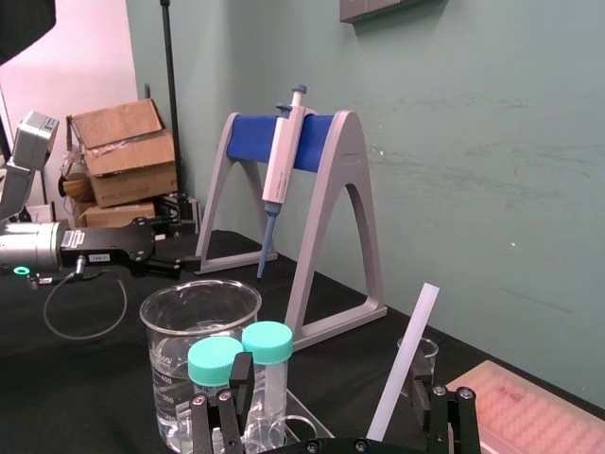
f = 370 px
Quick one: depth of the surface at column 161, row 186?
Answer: about 185.6 cm
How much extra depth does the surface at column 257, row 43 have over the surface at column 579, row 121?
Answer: about 63.6 cm
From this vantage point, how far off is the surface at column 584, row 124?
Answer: about 54.2 cm
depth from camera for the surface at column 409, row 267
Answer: about 85.0 cm
